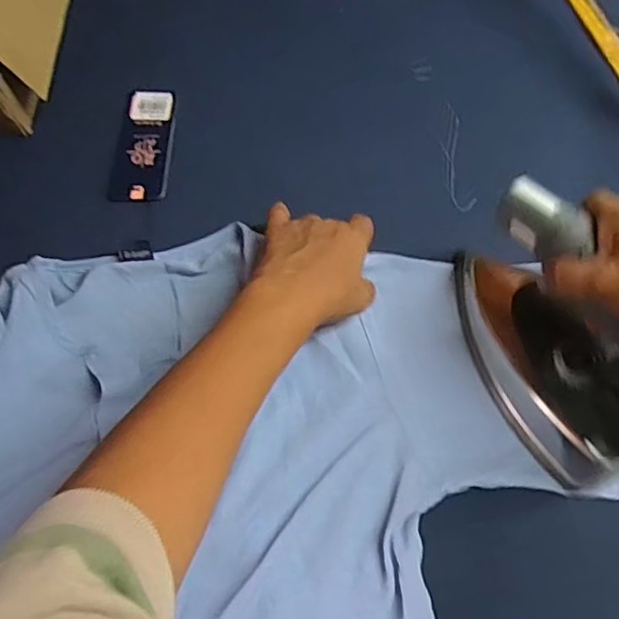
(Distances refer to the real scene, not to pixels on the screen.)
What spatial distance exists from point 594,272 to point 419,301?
0.160 m

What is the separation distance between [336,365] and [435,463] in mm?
99

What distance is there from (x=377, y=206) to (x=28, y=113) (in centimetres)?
31.9

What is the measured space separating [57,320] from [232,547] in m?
0.207

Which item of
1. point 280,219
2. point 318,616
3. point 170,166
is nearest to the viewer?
point 318,616

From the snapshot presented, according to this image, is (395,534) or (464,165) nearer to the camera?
(395,534)

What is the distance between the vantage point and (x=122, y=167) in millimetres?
510

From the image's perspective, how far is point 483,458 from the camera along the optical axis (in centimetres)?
41.8

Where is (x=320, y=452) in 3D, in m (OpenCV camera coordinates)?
(0.008, 0.102, 0.417)

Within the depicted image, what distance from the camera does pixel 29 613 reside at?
187 millimetres

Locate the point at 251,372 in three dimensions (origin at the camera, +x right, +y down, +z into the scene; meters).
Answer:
(-0.032, 0.034, 0.320)

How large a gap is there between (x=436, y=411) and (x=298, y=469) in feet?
0.362

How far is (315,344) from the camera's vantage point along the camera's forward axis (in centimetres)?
44.4

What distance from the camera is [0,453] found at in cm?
39.9

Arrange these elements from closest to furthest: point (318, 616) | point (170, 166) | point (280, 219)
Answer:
1. point (318, 616)
2. point (280, 219)
3. point (170, 166)

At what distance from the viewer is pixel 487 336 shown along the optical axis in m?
0.437

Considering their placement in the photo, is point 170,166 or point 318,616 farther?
point 170,166

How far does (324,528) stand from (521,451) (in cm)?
15.1

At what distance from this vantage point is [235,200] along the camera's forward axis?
1.727 feet

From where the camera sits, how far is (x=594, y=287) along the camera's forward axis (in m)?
0.321

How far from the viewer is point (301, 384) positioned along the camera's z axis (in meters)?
0.435

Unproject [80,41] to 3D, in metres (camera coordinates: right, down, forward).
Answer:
(-0.233, -0.274, 0.599)

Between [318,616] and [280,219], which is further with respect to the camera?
[280,219]
